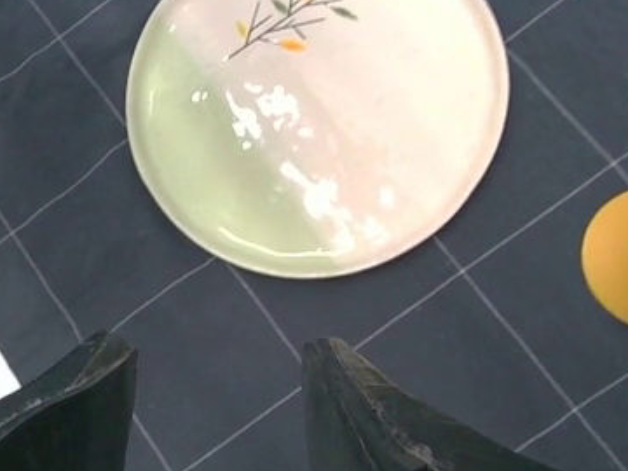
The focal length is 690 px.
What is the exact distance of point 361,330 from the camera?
371 mm

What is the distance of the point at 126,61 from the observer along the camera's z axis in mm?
409

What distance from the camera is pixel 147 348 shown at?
37.6 centimetres

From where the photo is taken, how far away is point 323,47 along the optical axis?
0.40m

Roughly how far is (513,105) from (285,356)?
0.603ft

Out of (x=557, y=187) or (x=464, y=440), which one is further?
(x=557, y=187)

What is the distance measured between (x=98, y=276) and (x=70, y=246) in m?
0.03

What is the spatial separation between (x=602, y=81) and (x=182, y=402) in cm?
28.5

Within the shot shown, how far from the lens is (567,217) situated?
37.6 centimetres

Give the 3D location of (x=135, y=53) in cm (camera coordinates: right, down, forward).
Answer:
(-10.5, -10.7, 39.7)

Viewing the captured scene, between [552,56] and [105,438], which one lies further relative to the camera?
[552,56]

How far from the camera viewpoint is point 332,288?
37.6 centimetres

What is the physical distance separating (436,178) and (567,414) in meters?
0.14

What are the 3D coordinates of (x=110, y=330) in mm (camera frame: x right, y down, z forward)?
(-116, 54, 378)

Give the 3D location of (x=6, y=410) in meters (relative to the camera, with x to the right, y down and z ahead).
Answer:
(-0.043, 0.024, 0.090)

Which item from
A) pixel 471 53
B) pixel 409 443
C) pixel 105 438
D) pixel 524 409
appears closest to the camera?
pixel 409 443

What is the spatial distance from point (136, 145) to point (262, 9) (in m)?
0.11

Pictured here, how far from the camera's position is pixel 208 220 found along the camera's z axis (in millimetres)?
382

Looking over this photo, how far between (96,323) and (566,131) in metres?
0.28

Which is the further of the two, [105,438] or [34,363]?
[34,363]

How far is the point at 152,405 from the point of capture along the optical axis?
370 mm

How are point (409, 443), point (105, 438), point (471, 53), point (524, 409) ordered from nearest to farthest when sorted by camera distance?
1. point (409, 443)
2. point (105, 438)
3. point (524, 409)
4. point (471, 53)

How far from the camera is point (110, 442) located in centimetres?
12.0
